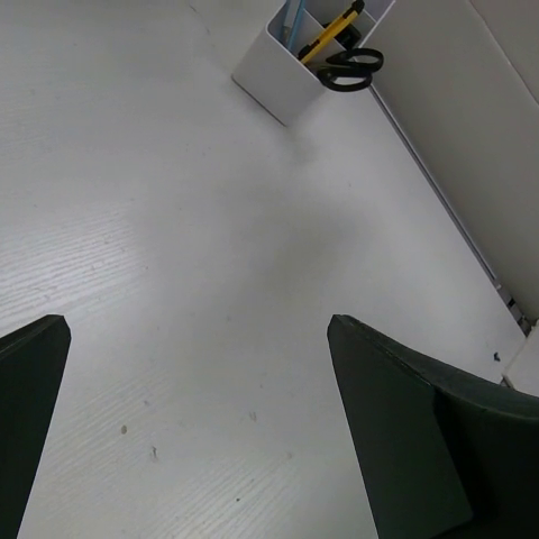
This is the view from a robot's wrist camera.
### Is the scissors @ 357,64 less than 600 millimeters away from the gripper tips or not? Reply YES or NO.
YES

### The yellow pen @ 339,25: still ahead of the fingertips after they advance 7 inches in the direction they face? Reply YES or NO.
YES

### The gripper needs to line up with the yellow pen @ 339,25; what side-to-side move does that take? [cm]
13.5 centimeters right

